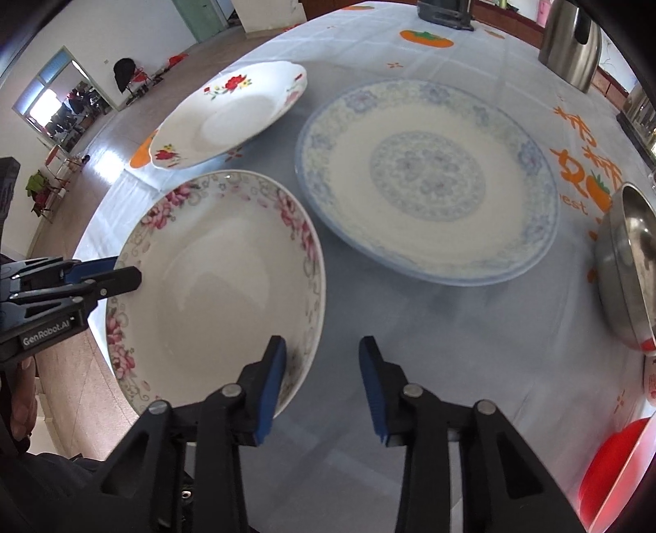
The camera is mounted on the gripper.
The distance from the camera to the point at (137, 168) is 24.3 cm.
The camera depth at the point at (447, 400) is 11.2 cm.
The point at (297, 324) sits deeper in the scene than the point at (282, 404), by 3.3 cm.
